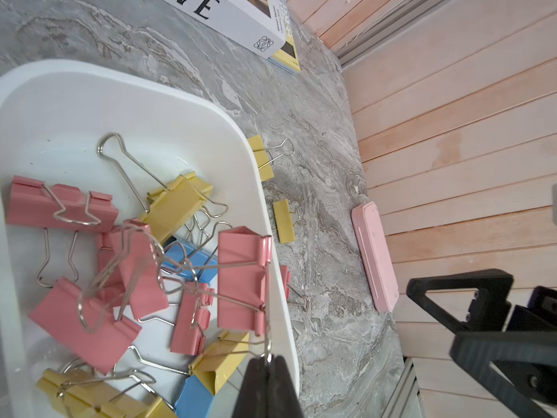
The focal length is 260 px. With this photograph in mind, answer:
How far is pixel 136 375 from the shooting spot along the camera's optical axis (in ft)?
0.553

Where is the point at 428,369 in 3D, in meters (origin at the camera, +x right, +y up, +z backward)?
(0.344, -0.348, -0.601)

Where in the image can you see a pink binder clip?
(241, 278)

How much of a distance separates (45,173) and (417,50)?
2.302 ft

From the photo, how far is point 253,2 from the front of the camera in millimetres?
313

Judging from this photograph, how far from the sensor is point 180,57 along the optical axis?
26.1cm

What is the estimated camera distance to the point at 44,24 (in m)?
0.175

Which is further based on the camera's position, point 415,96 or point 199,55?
point 415,96

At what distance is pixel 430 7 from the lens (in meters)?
0.563

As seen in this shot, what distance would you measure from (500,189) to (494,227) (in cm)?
6.9

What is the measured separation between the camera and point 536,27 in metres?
0.490

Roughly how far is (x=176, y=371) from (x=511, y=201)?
2.070 feet

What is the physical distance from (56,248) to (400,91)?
0.688 meters

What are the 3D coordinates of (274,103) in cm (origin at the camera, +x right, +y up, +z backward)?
(-0.7, 14.2, -38.1)

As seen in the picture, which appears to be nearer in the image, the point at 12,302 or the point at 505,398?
the point at 12,302

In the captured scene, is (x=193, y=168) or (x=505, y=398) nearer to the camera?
(x=505, y=398)

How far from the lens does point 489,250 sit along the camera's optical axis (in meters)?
0.542

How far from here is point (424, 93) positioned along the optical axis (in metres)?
0.597
